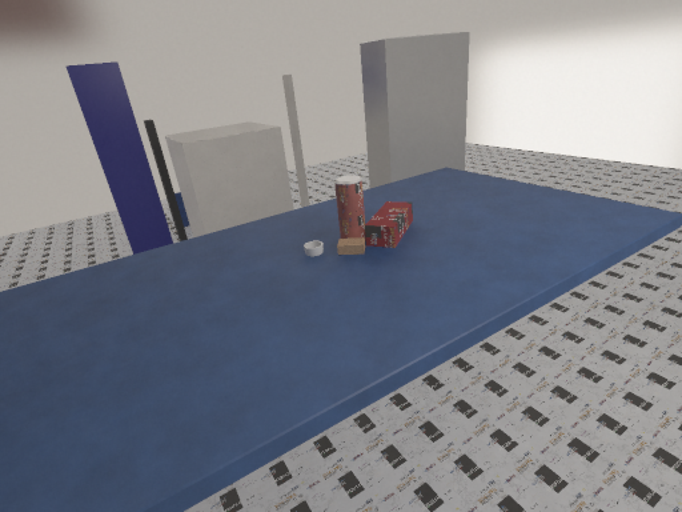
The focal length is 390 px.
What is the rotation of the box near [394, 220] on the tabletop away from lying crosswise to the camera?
About 67°

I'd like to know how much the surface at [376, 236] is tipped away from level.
About 90°

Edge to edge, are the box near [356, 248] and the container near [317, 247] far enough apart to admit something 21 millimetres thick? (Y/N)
Y

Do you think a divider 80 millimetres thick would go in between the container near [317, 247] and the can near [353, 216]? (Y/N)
N

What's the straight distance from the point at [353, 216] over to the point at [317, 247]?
About 92 millimetres

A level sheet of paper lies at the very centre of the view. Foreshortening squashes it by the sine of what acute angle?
About 25°

